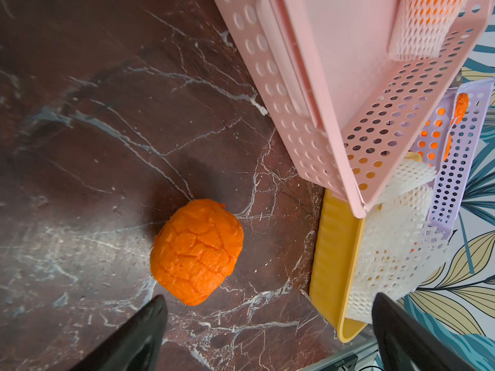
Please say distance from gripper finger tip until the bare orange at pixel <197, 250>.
0.053 meters
